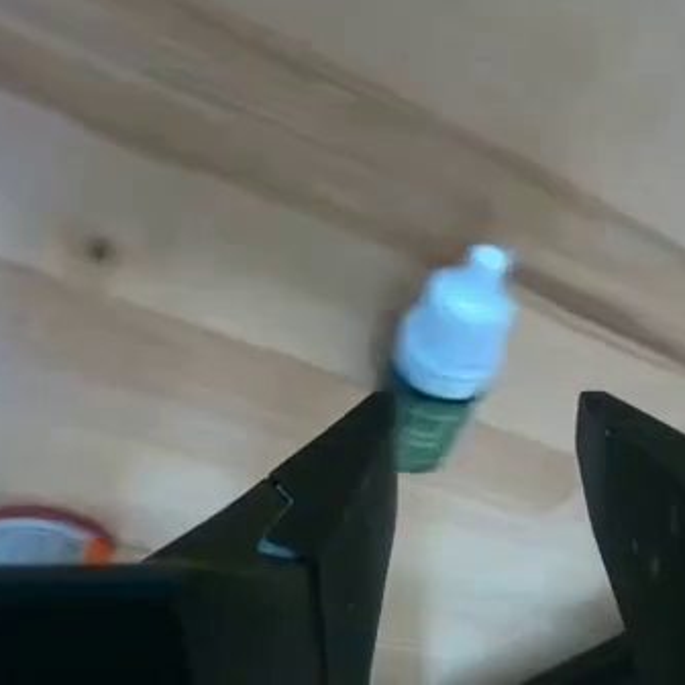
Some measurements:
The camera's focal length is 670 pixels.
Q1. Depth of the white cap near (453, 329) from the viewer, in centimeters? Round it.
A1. Depth: 12 cm.

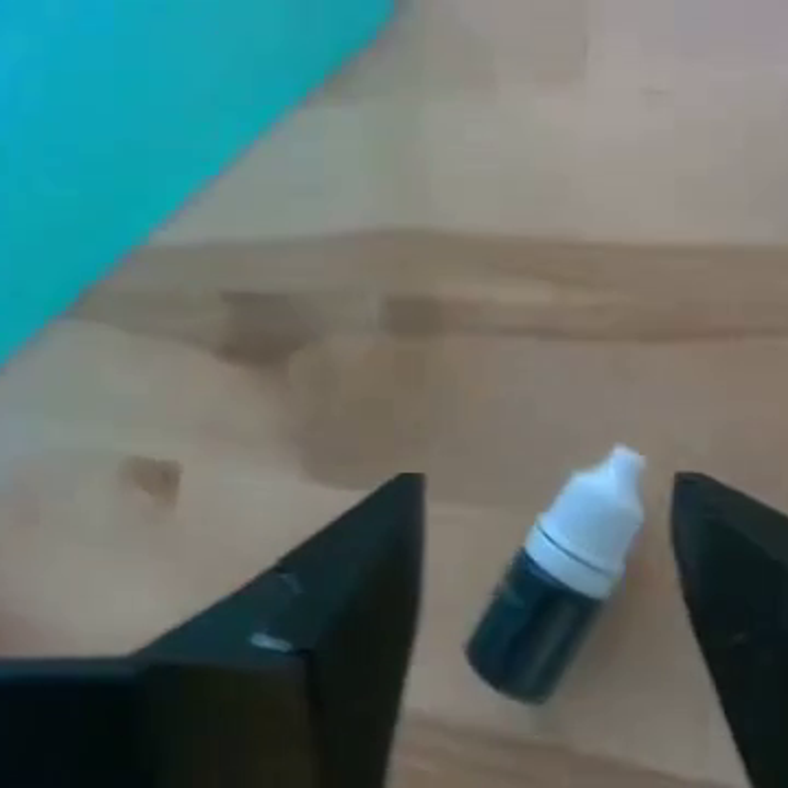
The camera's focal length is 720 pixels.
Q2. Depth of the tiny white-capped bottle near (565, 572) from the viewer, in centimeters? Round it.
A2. Depth: 12 cm.

